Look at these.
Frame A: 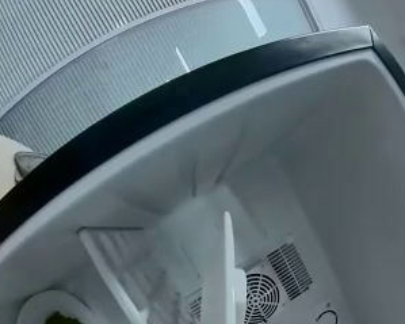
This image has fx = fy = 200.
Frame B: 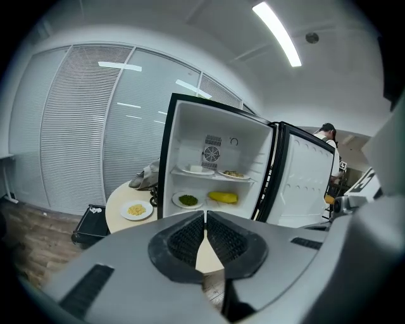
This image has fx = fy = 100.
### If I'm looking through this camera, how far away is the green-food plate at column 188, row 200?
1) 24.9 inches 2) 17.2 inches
2)

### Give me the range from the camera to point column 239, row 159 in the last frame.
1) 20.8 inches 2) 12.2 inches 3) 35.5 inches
1)

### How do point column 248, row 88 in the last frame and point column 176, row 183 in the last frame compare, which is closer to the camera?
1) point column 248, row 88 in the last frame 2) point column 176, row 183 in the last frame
2)

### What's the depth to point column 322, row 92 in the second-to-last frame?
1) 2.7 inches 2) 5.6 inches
2)

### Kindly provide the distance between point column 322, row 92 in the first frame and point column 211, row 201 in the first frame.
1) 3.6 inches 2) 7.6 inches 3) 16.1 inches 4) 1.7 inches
2)

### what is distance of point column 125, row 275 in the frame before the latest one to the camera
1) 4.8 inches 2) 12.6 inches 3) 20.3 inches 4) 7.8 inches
1)

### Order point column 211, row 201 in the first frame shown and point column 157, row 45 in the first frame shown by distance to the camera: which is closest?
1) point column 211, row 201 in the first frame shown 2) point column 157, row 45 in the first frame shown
1)

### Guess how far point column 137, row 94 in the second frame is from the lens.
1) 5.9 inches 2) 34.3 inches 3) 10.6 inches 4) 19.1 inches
2)

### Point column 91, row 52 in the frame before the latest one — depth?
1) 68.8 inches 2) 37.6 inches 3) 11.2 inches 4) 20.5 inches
2)

